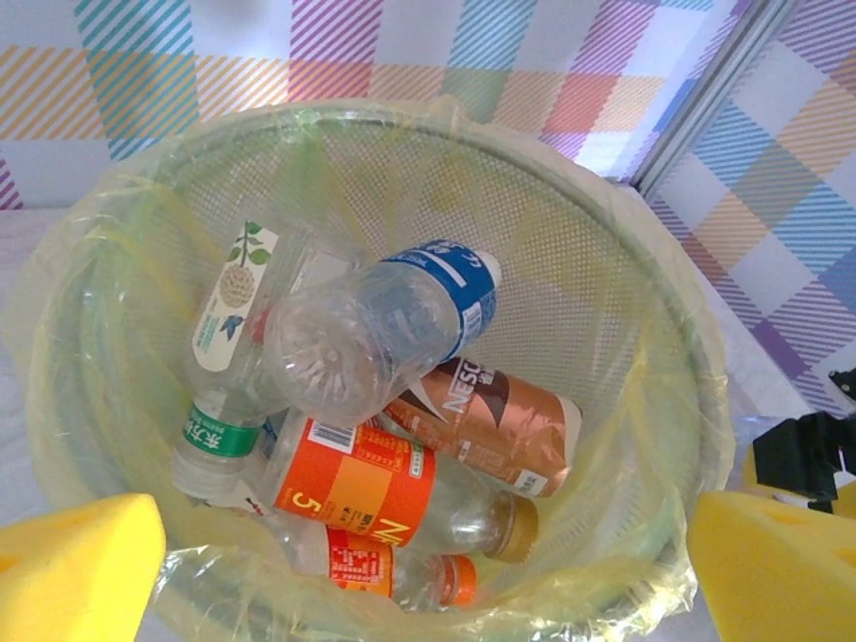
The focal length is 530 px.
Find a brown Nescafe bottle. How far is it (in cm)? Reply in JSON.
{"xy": [510, 428], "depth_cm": 27.8}
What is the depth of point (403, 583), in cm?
30.5
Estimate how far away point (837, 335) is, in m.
0.671
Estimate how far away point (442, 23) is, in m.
0.542
